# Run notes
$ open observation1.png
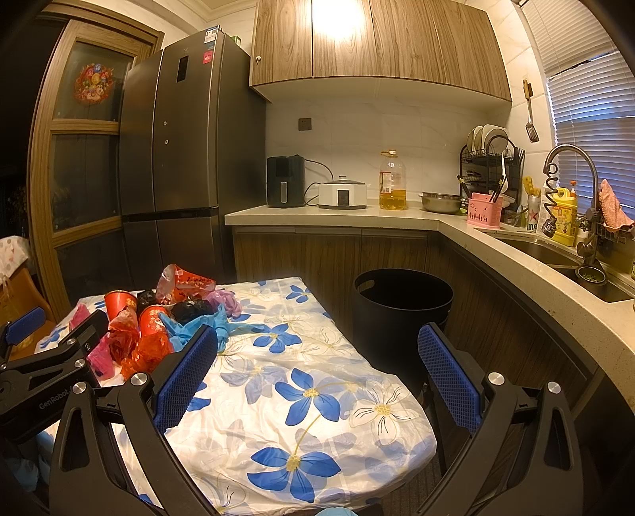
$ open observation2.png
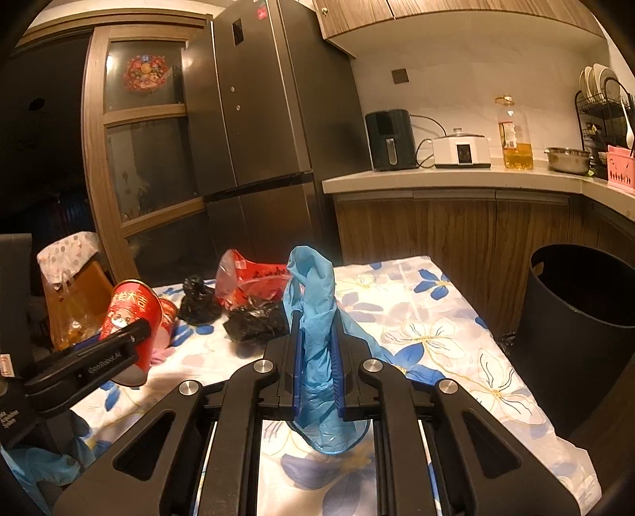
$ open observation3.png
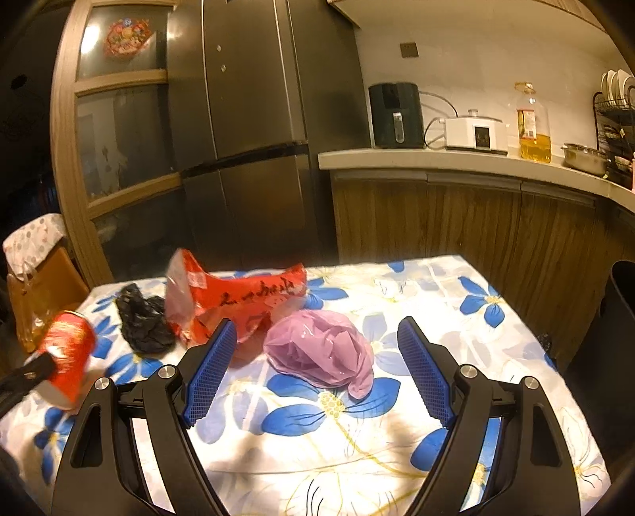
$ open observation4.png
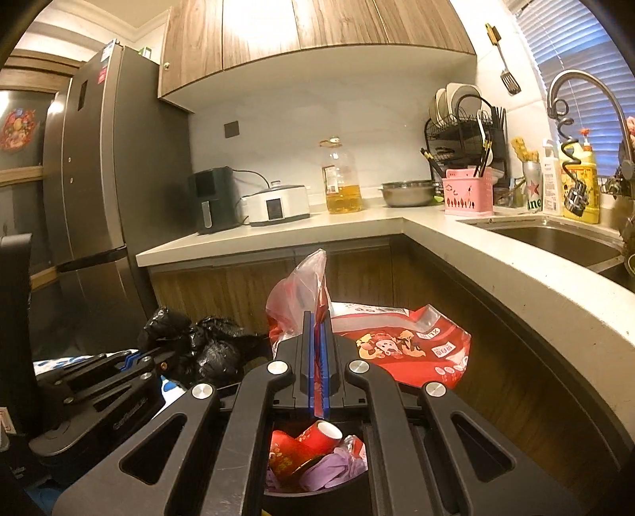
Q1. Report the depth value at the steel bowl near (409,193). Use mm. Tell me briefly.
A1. Depth: 965 mm.

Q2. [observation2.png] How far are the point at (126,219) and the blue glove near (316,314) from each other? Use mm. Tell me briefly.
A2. Close to 1277 mm.

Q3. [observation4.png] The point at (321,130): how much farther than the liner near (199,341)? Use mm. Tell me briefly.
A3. 983 mm, approximately.

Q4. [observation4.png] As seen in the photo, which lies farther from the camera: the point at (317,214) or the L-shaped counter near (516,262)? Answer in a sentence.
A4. It's the point at (317,214).

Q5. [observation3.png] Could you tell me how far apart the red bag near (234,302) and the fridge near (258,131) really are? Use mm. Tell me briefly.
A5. Roughly 673 mm.

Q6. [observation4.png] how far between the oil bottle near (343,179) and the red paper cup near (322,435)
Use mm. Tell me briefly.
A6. Approximately 929 mm.

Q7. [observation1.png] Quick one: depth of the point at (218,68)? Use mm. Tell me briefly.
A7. Approximately 823 mm.

